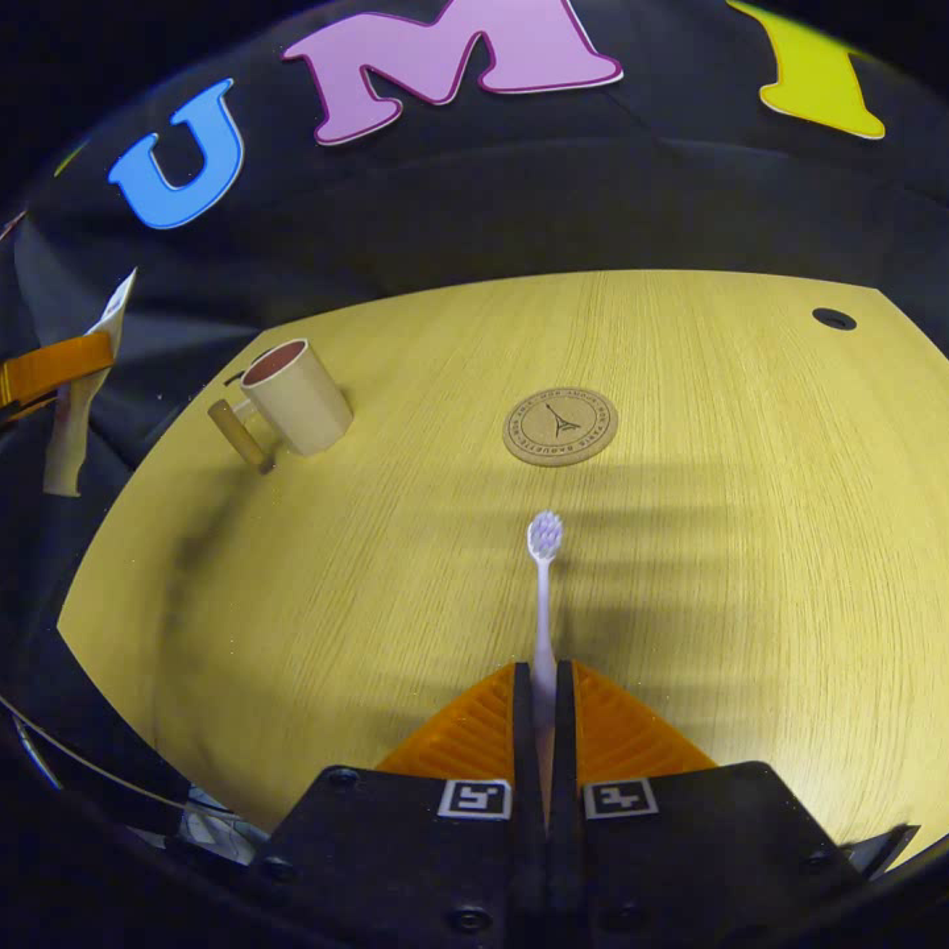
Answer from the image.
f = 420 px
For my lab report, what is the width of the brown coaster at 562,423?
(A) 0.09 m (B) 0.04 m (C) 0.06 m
(A) 0.09 m
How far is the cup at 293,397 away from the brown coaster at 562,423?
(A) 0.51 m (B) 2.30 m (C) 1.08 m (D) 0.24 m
(D) 0.24 m
